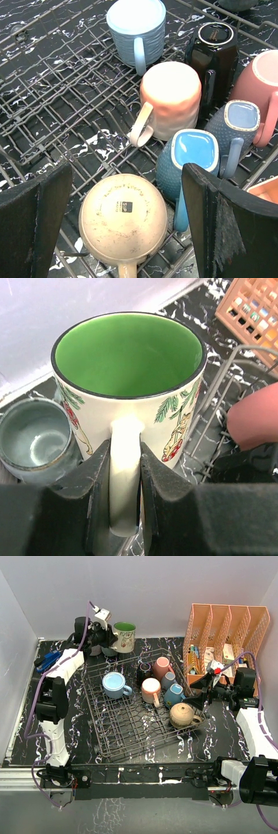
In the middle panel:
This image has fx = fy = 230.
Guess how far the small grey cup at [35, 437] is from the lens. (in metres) around 0.276m
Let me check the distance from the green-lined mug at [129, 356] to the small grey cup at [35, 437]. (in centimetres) around 16.0cm
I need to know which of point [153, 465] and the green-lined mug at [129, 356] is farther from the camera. the green-lined mug at [129, 356]
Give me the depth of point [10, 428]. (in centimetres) around 23.1cm
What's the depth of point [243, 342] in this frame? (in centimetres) around 42.8cm
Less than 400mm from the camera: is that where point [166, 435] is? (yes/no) yes
